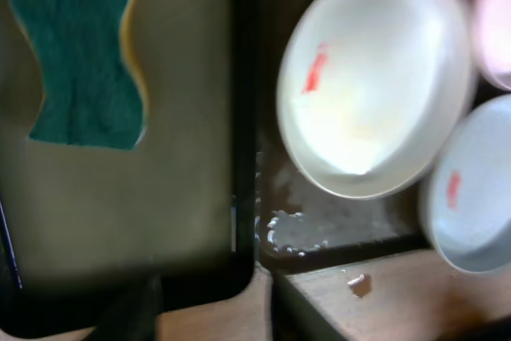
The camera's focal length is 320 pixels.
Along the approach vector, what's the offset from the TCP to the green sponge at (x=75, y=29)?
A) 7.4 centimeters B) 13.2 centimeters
B)
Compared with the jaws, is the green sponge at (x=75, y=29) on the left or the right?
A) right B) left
B)
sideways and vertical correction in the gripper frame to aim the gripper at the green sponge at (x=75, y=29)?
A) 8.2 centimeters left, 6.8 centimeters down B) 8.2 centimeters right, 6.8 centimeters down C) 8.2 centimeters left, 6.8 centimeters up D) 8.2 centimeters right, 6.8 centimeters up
C)
